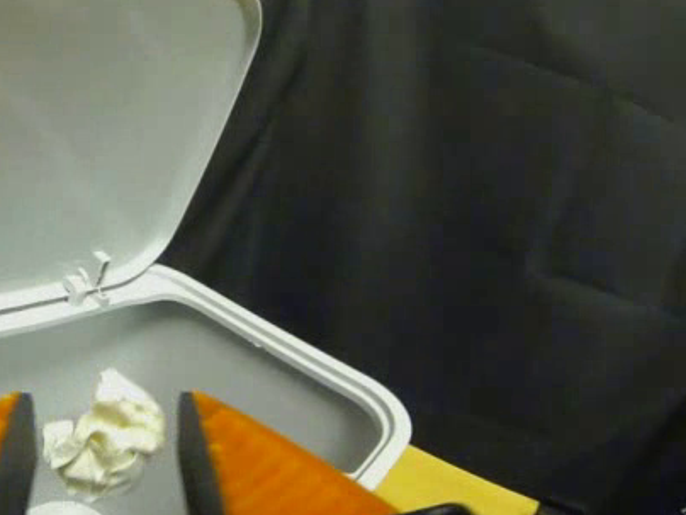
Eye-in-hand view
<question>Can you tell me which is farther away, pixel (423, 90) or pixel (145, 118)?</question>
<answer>Pixel (423, 90)</answer>
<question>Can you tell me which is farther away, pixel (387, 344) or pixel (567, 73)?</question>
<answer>Pixel (387, 344)</answer>
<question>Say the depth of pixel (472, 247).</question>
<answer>Approx. 72.6 cm</answer>
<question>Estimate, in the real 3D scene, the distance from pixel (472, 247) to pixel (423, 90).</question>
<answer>Approx. 23.8 cm</answer>
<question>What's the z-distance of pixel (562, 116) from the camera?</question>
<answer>Approx. 65.8 cm</answer>
